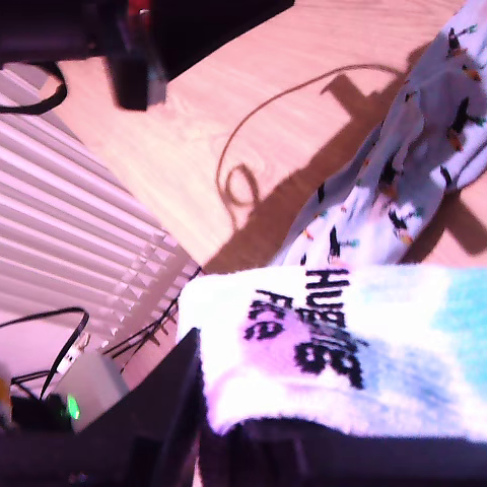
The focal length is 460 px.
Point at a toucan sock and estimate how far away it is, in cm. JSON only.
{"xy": [449, 122], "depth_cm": 29.8}
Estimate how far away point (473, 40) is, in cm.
30.0
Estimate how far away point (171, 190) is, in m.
0.487
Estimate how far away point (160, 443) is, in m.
0.072
